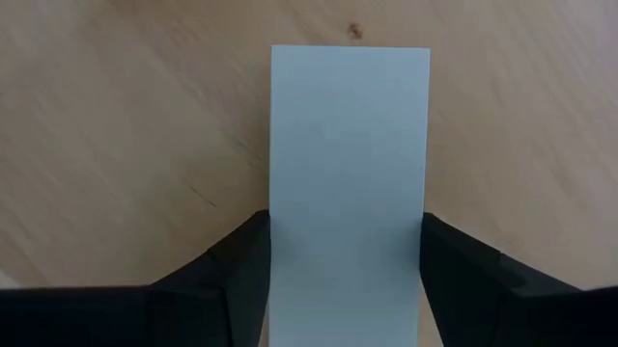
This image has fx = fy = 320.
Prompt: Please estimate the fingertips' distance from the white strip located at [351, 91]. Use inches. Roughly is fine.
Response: 2 in

